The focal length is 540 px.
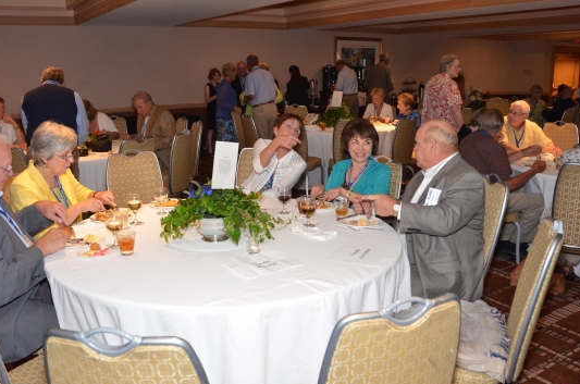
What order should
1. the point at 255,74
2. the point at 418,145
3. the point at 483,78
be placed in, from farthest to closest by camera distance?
the point at 483,78 > the point at 255,74 > the point at 418,145

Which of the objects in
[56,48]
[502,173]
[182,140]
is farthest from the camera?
[56,48]

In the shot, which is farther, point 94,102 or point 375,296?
point 94,102

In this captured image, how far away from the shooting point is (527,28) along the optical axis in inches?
574

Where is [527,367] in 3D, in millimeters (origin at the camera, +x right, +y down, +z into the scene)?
(1323, 978, 3065)

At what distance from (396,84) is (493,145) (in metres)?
12.1

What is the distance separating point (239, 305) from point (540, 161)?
11.4 feet

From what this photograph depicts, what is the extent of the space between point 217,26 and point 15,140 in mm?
6573

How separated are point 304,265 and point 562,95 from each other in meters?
8.80

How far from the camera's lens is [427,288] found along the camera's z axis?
2747 mm

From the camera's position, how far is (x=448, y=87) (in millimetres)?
6323

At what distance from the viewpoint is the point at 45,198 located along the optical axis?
2932 mm

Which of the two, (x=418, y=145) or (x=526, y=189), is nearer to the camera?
(x=418, y=145)

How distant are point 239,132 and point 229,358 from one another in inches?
226

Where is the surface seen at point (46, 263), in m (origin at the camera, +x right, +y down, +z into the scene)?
(-1.05, 0.31, 2.29)

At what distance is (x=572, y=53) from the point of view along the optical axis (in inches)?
887

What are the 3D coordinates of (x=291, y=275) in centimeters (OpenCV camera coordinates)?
(0, 33, 213)

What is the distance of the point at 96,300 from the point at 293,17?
11.1 meters

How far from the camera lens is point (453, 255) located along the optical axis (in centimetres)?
271

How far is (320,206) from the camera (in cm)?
312

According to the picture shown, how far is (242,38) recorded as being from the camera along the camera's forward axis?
41.1 feet

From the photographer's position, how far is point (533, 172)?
4.41 m

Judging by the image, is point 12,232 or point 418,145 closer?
point 12,232
